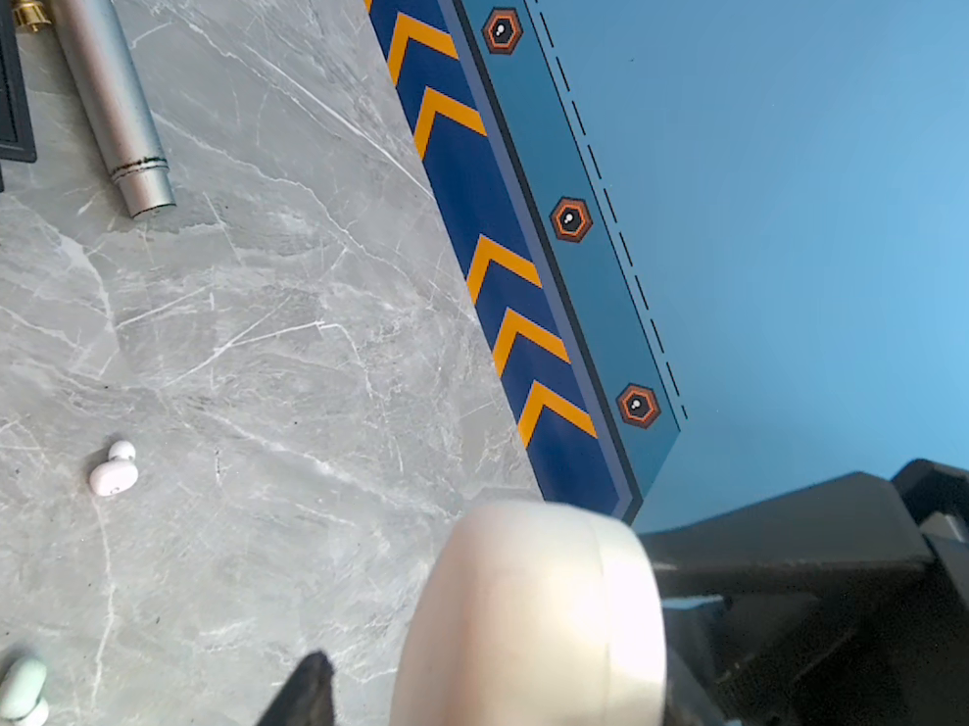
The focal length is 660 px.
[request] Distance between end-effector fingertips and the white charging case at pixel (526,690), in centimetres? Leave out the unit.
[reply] 1.9
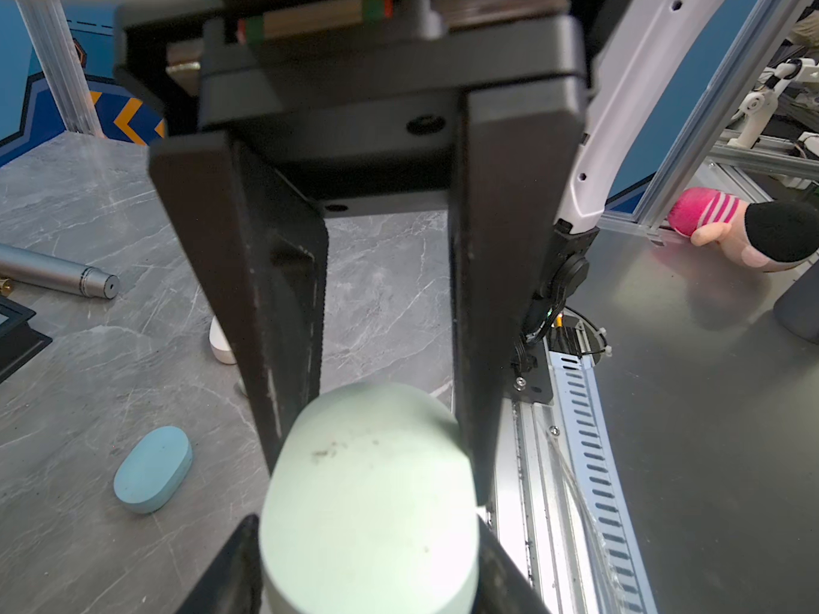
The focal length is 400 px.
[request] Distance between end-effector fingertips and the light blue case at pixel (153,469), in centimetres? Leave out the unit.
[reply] 26.6
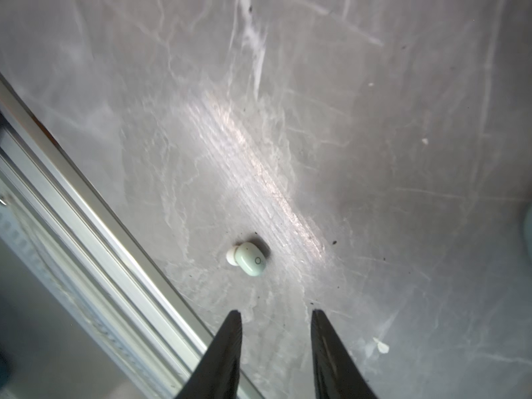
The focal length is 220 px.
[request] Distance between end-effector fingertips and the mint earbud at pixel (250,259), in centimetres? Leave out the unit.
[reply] 5.0
